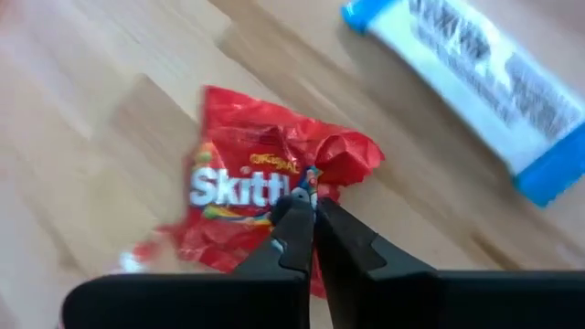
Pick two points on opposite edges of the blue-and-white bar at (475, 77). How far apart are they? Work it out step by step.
Actual size ≈ 2.9 cm
Opposite edges: (448, 105), (513, 39)
Size in pixels = √((513 − 448)² + (105 − 39)²) = 93 px
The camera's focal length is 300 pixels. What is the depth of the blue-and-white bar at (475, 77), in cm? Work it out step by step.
Distance = focal length × actual size / size in pixels = 300 × 2.9 / 93 = 9.4 cm
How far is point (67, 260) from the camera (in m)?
0.141
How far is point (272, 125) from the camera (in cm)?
11.3
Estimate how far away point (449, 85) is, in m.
0.098
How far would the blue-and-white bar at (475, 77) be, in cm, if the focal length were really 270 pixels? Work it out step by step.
Distance = focal length × actual size / size in pixels = 270 × 2.9 / 93 = 8.4 cm
